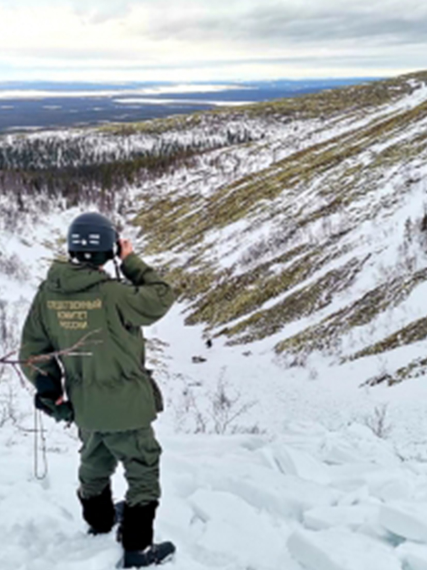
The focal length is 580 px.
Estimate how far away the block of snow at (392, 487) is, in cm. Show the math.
Edges: (368, 487), (414, 483)
Real size ≈ 35.5 cm
Size in pixels = sqrt((414 - 368)^2 + (487 - 483)^2) = 46 px
Distance = focal length * real size / size in pixels = 580 * 35.5 / 46 = 447.6 cm
